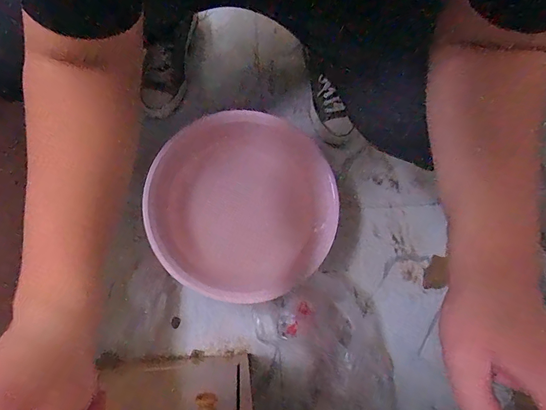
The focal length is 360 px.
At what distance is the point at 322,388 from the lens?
68.9 cm

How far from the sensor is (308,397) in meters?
0.692

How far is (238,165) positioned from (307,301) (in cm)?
33.2

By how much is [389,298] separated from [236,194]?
15.56 inches

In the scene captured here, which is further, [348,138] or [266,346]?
[348,138]

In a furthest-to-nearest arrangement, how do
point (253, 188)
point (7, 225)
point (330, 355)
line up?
point (253, 188) > point (330, 355) > point (7, 225)

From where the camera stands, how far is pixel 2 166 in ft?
1.582

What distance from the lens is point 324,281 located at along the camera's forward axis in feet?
2.523

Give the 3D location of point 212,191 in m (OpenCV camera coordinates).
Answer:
(-0.134, -0.031, 0.791)

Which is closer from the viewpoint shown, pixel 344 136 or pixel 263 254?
pixel 263 254

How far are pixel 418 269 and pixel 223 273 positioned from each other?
0.417 m

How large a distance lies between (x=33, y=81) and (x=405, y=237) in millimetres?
741

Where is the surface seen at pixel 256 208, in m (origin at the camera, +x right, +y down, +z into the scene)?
(-0.037, 0.008, 0.791)

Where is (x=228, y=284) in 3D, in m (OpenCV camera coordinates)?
(-0.087, 0.154, 0.700)

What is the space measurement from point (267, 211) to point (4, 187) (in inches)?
18.92

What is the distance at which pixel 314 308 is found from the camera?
0.747 metres

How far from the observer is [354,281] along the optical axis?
2.559 feet

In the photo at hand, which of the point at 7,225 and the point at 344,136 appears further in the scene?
the point at 344,136

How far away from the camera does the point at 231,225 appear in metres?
0.773

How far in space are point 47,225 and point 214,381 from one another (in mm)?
557

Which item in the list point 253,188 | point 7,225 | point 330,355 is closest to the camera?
point 7,225

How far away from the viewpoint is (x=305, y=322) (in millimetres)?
735

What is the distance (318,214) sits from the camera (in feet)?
2.522
